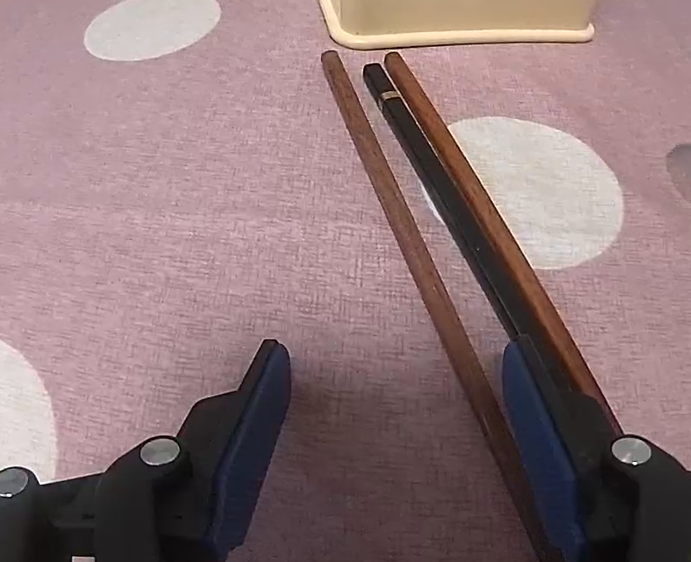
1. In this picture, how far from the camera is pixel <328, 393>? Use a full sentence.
Pixel <328, 393> has a depth from the camera of 13.1 cm.
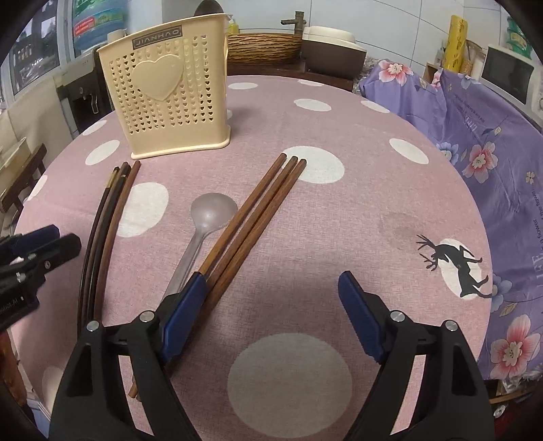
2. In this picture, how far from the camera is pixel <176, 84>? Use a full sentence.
Pixel <176, 84> has a depth from the camera of 16.0 cm.
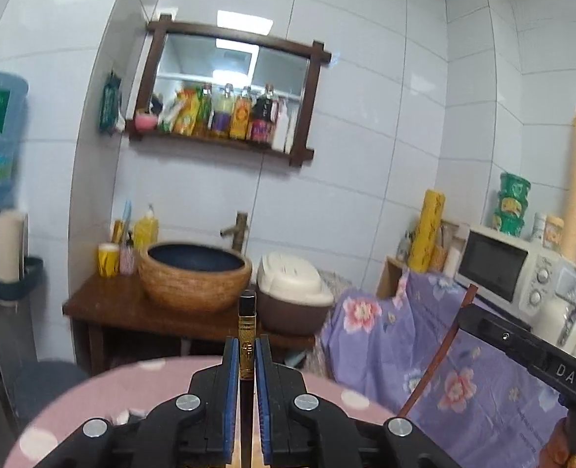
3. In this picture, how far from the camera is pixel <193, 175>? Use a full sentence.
Pixel <193, 175> has a depth from the camera of 116.4 cm.
